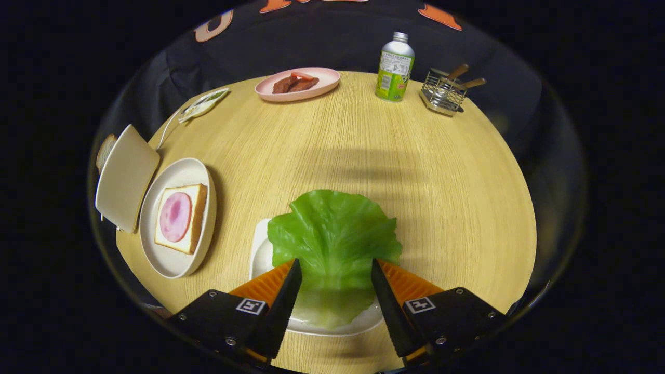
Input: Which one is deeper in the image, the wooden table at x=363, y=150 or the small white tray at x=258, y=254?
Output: I'd go with the wooden table.
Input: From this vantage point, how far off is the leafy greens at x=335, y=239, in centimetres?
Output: The leafy greens at x=335, y=239 sits about 14.2 centimetres away.
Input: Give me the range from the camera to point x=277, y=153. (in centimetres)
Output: Somewhere near 22.9 centimetres.
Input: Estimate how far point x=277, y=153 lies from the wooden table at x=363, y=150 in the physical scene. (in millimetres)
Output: Straight line: 123 millimetres.
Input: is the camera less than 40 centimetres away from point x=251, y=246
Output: yes
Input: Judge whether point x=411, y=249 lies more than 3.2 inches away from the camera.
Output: yes
